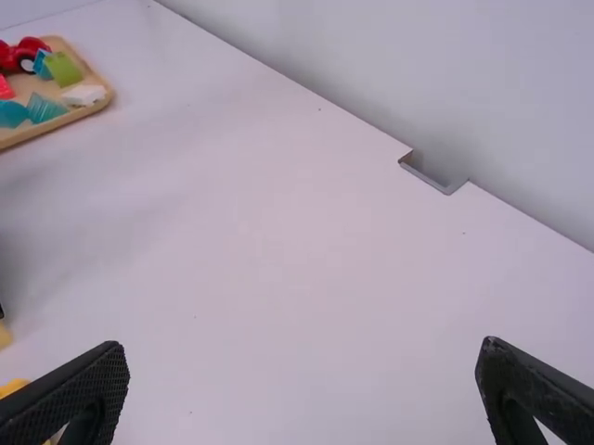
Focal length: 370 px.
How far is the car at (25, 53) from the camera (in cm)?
55.5
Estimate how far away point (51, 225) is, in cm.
34.0
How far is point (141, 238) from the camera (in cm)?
32.5
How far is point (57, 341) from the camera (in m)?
0.267
